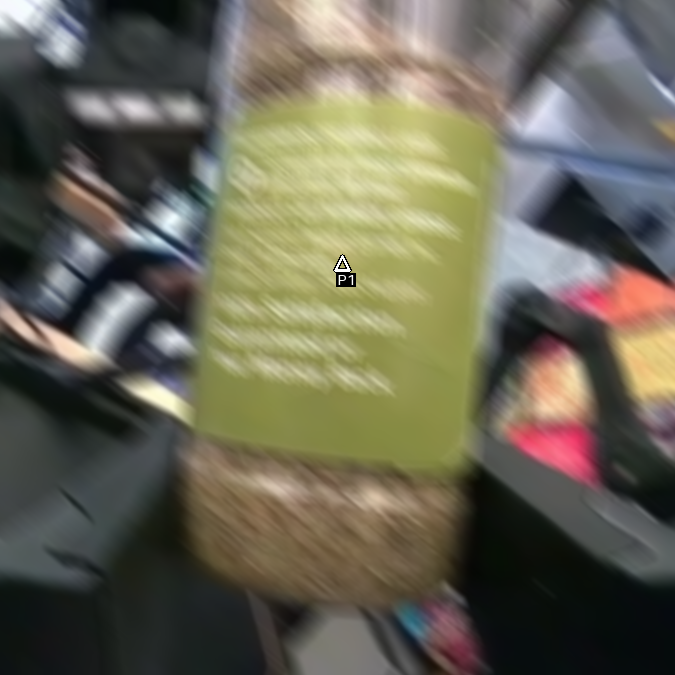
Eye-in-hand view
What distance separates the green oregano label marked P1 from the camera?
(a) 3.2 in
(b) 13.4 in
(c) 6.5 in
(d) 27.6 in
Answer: a
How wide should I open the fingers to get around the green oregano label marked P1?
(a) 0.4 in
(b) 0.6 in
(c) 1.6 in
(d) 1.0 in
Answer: c
